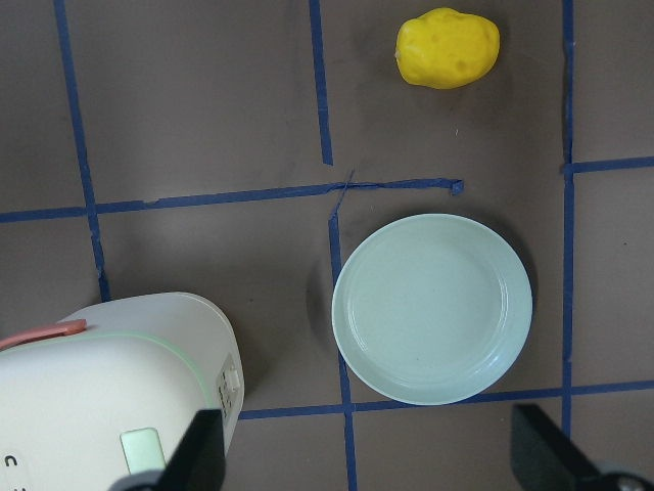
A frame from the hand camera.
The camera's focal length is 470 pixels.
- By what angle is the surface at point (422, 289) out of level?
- approx. 2°
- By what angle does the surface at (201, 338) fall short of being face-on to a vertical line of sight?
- approx. 87°
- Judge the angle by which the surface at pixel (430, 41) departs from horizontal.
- approx. 7°
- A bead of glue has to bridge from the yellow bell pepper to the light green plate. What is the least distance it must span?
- approx. 12 cm
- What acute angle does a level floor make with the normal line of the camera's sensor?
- approx. 79°
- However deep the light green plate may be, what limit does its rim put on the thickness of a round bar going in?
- approx. 19 cm
